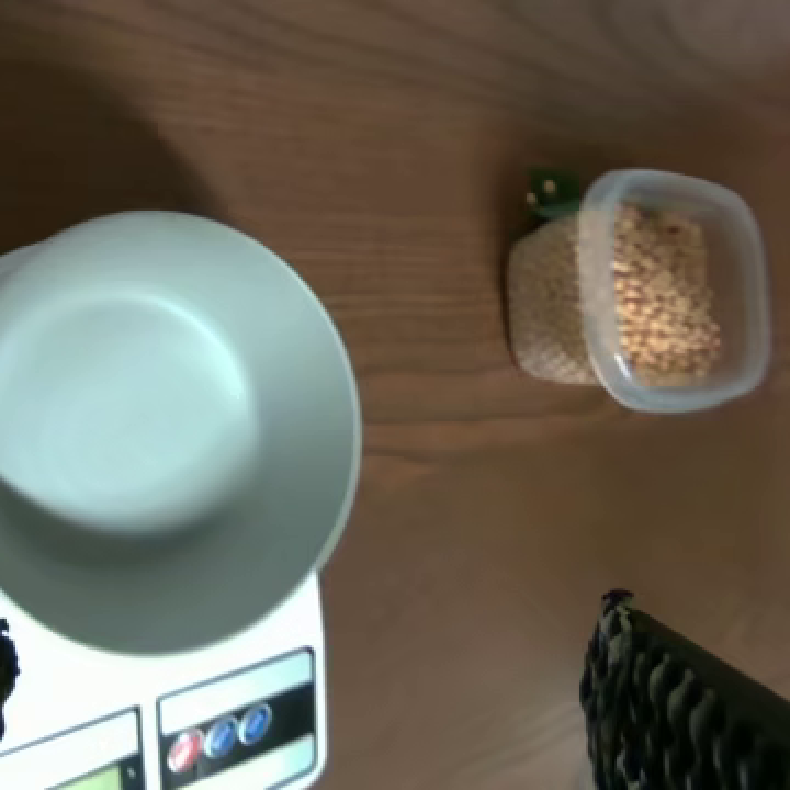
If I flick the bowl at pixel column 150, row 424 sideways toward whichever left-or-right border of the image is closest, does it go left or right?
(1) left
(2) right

(1) left

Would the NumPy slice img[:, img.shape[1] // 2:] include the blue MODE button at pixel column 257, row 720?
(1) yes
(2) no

(2) no

